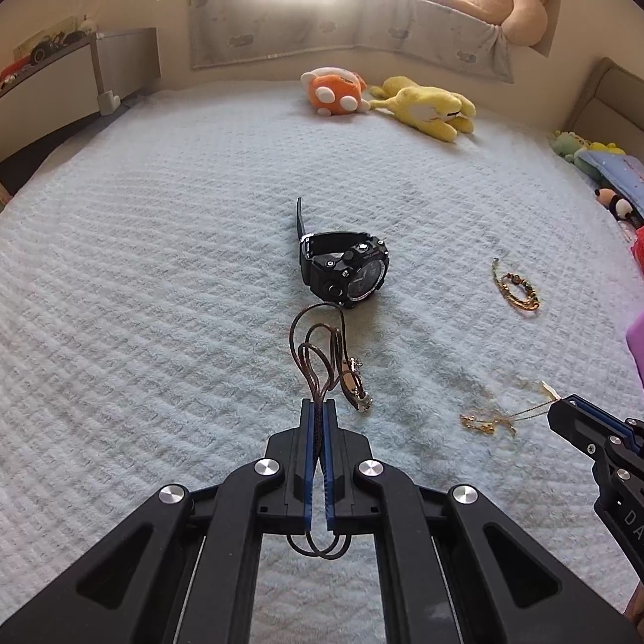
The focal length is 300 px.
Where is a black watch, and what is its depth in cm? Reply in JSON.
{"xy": [343, 267], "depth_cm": 20.6}
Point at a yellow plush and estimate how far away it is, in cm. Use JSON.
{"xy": [437, 112], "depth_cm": 45.7}
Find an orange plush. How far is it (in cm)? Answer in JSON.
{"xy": [335, 90], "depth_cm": 45.6}
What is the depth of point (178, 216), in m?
0.284
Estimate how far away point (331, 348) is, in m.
0.204
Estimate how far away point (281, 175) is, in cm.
33.6
